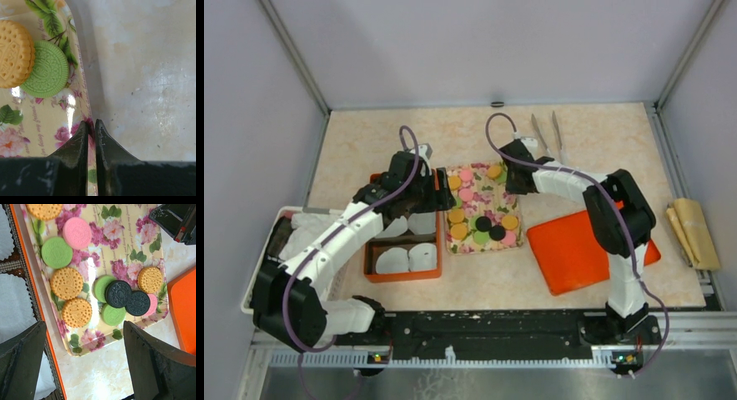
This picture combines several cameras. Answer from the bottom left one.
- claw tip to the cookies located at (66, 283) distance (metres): 0.13
